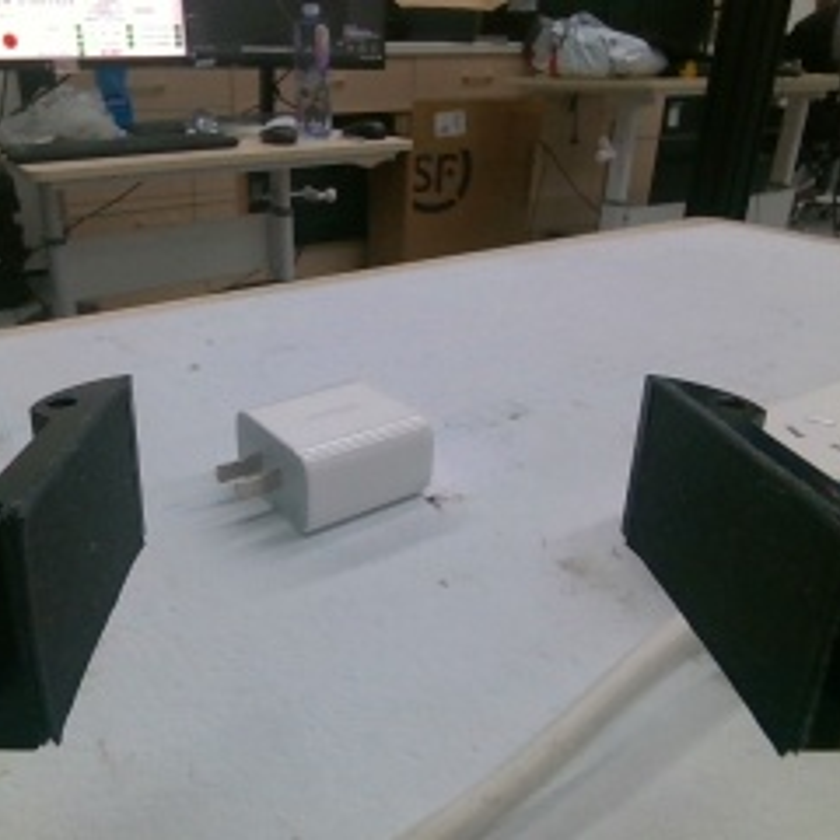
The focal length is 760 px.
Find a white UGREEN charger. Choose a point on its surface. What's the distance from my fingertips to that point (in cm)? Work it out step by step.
Where the fingertips would meet: pixel (383, 470), depth ≈ 11.4 cm
White UGREEN charger: pixel (330, 446), depth ≈ 23.0 cm
Forward = object depth - fingertip depth = 23.0 - 11.4 = 11.6 cm
Right of the fingertips ≈ -0.6 cm
Down from the fingertips ≈ 0.0 cm
Distance = √(forward² + right² + down²) = √(11.6² + (-0.6)² + 0.0²) = 11.6 cm
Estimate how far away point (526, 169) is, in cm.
260.4
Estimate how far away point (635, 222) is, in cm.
209.9
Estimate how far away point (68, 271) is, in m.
1.720
